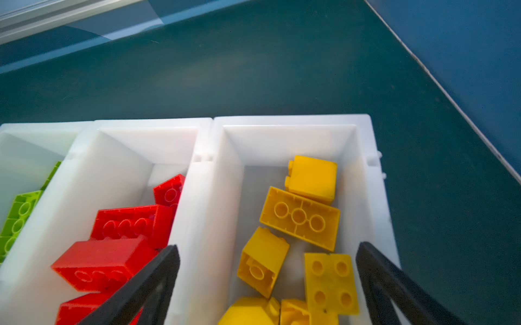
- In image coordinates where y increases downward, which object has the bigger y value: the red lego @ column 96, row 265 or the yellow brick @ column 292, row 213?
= the red lego
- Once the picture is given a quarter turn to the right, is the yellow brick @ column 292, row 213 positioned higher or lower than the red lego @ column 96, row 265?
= lower
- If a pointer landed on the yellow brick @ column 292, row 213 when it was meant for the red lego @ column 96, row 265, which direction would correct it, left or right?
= left
